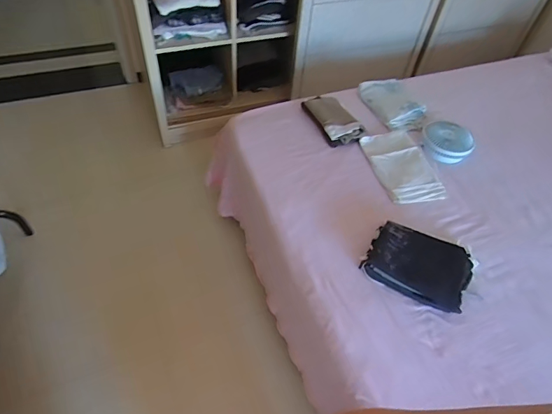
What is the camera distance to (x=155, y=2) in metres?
1.646

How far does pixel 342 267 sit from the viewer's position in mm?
1094

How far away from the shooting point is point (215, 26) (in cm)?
173.6

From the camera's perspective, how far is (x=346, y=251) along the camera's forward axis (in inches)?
44.44

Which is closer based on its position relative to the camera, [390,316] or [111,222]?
[390,316]

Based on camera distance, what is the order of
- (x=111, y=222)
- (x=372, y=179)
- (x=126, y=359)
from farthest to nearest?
(x=111, y=222), (x=126, y=359), (x=372, y=179)

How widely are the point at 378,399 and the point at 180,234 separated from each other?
1.377m

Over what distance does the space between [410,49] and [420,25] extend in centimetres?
11.9

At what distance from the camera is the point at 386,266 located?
1.044 m

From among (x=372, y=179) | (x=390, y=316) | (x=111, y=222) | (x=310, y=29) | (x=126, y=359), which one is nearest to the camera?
(x=390, y=316)

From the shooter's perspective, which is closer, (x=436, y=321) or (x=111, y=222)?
(x=436, y=321)

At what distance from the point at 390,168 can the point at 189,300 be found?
109.7cm

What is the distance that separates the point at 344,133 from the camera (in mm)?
1365

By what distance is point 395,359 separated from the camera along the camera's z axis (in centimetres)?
95.7

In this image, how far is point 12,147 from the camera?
180.4cm

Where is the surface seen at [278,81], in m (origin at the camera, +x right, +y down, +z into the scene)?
(0.015, -0.638, 2.001)

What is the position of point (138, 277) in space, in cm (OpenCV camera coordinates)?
(-66.4, 34.4, 191.3)

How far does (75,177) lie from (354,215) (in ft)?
4.685

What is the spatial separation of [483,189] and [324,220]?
58.3 cm

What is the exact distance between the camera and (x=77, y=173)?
76.23 inches

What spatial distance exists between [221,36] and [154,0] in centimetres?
30.3

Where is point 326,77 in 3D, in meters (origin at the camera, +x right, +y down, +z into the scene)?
(0.258, -0.661, 2.018)
